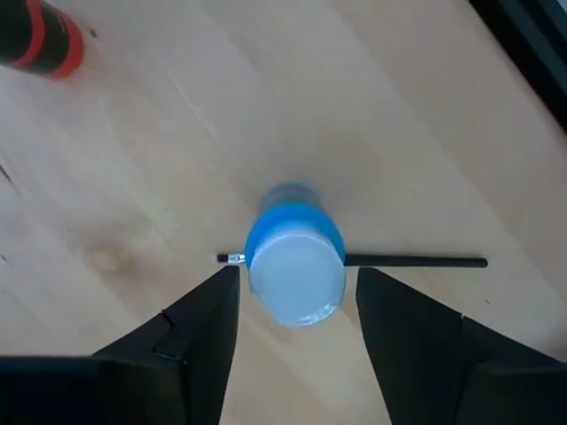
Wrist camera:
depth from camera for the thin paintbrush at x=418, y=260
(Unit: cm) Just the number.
20.5

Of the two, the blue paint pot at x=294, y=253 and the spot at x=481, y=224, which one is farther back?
spot at x=481, y=224

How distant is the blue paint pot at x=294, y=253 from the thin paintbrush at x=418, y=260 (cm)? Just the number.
12.3

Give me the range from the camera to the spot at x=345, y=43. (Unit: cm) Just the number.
18.8

